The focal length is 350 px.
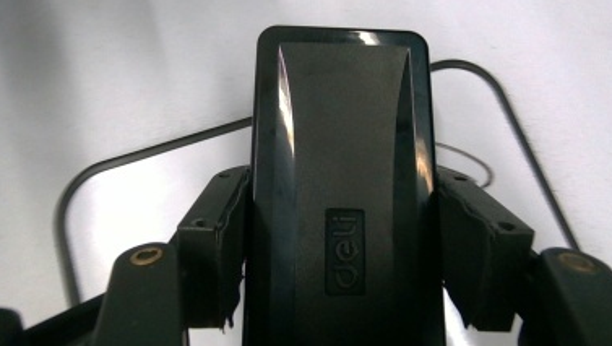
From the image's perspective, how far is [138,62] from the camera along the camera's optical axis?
126 mm

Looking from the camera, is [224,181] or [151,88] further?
[151,88]

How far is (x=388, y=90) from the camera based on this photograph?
0.086m

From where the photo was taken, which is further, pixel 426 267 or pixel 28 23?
pixel 28 23

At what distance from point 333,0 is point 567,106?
100mm

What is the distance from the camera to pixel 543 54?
0.141 m

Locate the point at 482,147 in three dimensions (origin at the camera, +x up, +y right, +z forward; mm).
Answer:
(9, 63, 127)

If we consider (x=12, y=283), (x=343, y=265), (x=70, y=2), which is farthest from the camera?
(x=70, y=2)

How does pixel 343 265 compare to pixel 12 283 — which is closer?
pixel 343 265

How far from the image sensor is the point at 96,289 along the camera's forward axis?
0.352ft

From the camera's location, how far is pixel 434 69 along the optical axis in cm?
13.4

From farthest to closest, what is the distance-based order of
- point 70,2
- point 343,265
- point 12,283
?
point 70,2
point 12,283
point 343,265

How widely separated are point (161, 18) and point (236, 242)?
0.329ft

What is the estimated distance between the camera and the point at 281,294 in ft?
0.256

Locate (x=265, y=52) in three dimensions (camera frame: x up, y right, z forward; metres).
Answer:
(0.030, -0.010, 0.087)

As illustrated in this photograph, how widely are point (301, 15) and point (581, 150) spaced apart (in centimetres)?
11.8

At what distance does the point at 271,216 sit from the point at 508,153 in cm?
9.5

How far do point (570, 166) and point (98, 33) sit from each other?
182 millimetres

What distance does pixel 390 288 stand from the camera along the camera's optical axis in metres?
0.079

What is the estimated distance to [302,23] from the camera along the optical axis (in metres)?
0.135

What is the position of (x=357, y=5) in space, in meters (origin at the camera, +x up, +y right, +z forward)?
(0.066, 0.021, 0.138)

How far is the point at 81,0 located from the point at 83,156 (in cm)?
6.1

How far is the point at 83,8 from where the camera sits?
0.128 metres
